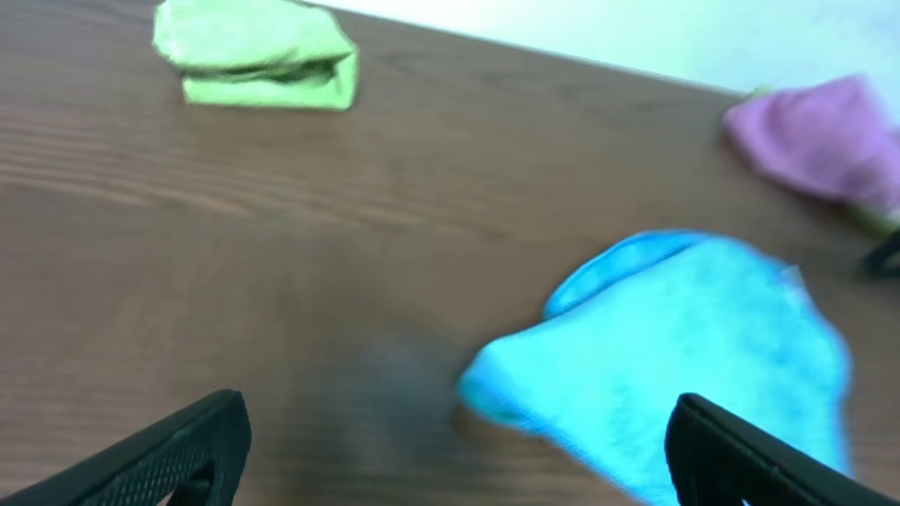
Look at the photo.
Prompt: Left or right: where is the lime-green cloth @ 263,54 relative to the jaws?
Response: Left.

Prompt: The lime-green cloth @ 263,54 - up or down from the gripper's centerline in the wrist image?
Response: Up.

Prompt: How far in front of the tool tip does the lime-green cloth @ 263,54 sit along the approach axis, ignoring sideways offset?
Response: 31 cm.

